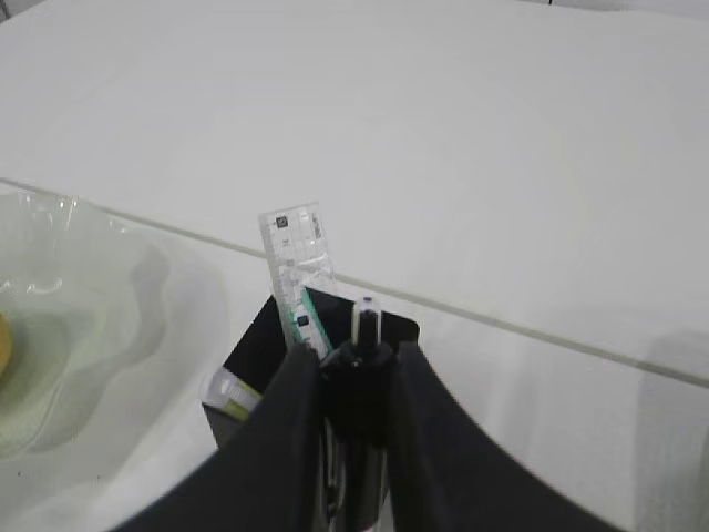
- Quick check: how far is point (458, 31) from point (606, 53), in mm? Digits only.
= 186
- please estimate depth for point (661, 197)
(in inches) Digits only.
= 18.7
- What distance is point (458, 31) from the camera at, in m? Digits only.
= 0.723
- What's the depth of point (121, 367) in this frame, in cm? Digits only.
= 36.0
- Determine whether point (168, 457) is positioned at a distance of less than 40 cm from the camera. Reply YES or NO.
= YES
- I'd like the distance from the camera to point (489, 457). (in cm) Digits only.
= 7.5
